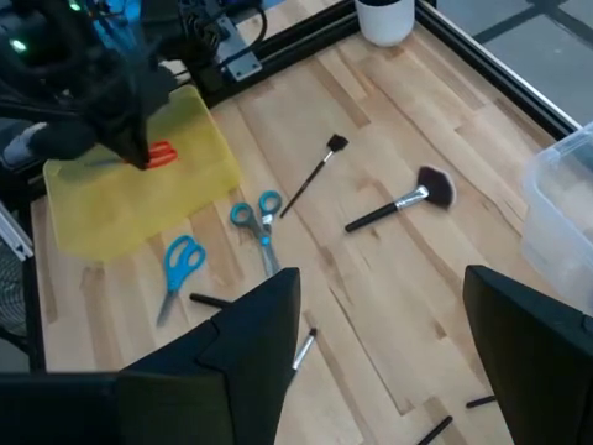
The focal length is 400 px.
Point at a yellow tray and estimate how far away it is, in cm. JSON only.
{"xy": [117, 203], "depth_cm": 62.0}
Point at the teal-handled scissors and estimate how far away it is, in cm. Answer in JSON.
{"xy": [180, 263], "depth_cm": 54.4}
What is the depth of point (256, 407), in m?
0.071
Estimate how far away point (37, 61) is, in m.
0.362
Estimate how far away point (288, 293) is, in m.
0.089
